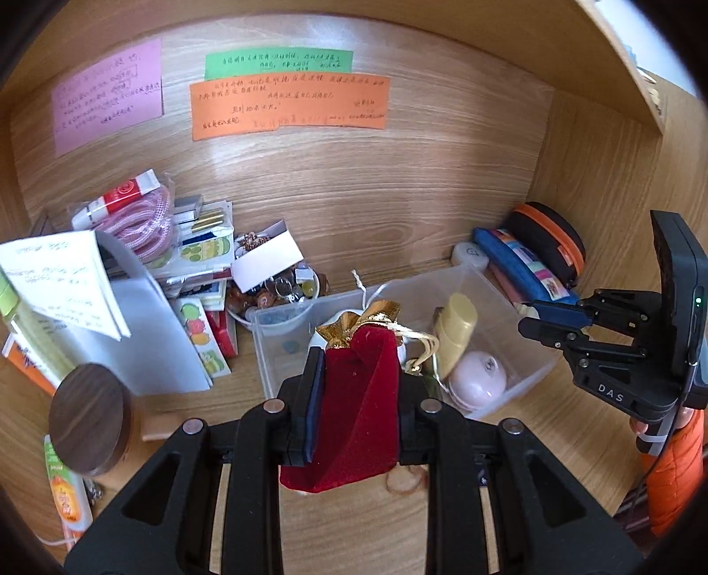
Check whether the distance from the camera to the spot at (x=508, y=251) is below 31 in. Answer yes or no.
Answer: yes
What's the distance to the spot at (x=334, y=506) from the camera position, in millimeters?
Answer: About 172 mm from the camera.
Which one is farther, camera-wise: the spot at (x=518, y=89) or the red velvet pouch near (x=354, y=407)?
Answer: That would be the spot at (x=518, y=89).
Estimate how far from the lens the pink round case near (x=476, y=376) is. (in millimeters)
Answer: 232 mm from the camera.
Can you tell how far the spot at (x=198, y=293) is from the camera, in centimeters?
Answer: It's roughly 20.7 cm from the lens.
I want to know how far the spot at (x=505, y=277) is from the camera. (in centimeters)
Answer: Around 38.4 cm.
